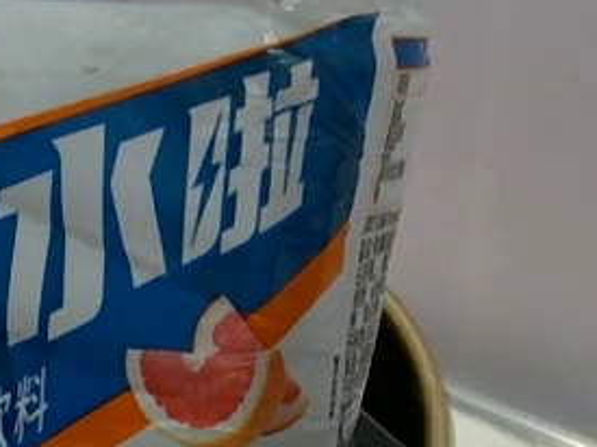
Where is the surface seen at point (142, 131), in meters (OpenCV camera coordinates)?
(-0.014, -0.008, 0.077)

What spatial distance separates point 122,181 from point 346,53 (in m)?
0.02

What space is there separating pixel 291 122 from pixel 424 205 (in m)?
0.52

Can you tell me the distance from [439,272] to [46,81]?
0.55m

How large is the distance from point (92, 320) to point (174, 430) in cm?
1.4

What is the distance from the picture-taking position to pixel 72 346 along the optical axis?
0.08 m

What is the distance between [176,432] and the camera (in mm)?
82

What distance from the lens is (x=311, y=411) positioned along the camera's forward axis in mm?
89

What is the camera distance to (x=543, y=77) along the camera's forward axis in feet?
1.62

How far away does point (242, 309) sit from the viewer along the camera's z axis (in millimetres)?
81

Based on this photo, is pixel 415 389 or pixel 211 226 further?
pixel 415 389

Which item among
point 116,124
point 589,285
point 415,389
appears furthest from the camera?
point 589,285

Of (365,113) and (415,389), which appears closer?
(365,113)

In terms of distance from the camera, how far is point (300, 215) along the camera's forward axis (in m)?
0.08

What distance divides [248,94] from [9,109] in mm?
22

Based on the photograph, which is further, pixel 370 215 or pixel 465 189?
pixel 465 189

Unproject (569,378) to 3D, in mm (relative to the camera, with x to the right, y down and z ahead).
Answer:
(177, 103, 587)

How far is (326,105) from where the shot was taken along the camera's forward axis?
80mm

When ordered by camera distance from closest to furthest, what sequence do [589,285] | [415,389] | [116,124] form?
[116,124] < [415,389] < [589,285]

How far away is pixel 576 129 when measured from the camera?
0.50 meters

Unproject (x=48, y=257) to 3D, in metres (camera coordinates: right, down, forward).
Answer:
(-0.024, 0.003, 0.079)

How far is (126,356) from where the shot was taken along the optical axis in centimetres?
8.1
